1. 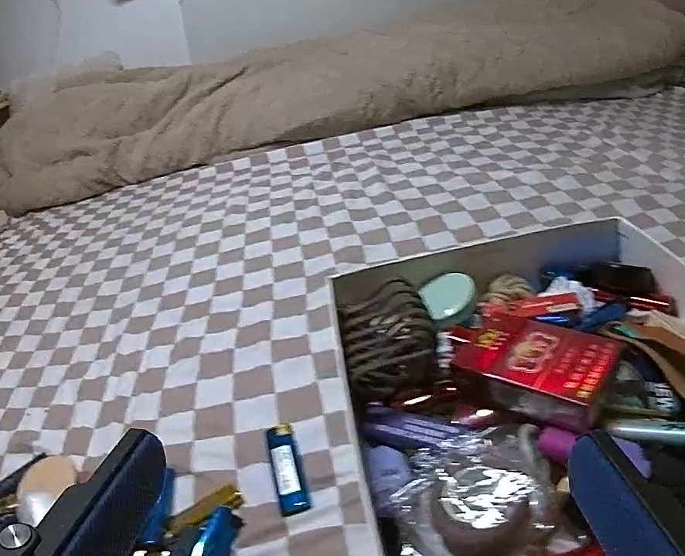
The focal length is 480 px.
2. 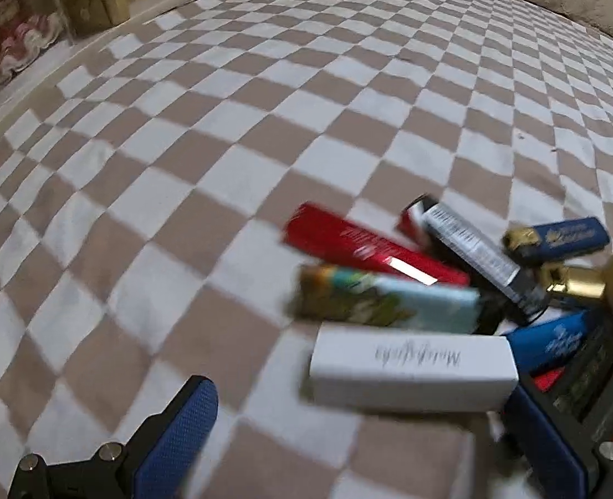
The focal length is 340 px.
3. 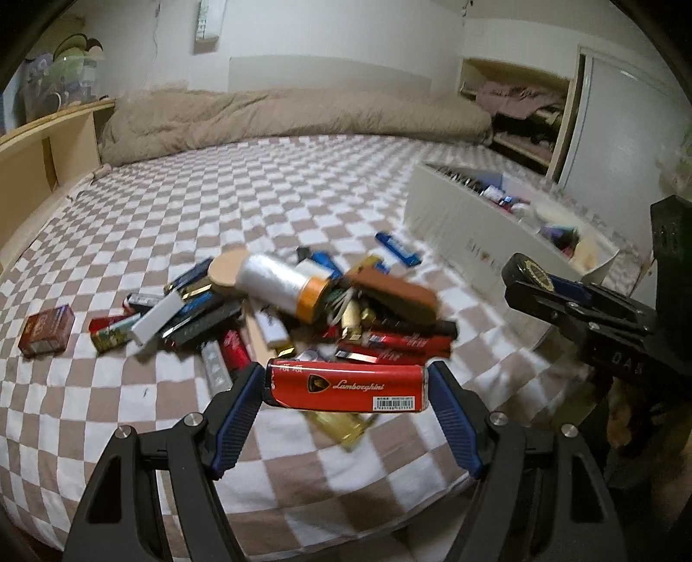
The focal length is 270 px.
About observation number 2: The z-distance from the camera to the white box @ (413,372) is 0.095 metres.
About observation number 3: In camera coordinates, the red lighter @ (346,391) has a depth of 0.105 metres.
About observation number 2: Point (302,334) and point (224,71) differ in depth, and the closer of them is point (302,334).
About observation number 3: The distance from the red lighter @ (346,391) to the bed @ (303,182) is 0.540 metres.
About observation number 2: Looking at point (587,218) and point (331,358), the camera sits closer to point (331,358).
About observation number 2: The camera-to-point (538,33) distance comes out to 0.383 metres.
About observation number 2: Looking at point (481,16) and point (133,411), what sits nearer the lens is point (133,411).
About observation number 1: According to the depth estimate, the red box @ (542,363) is 0.238 metres from the camera.
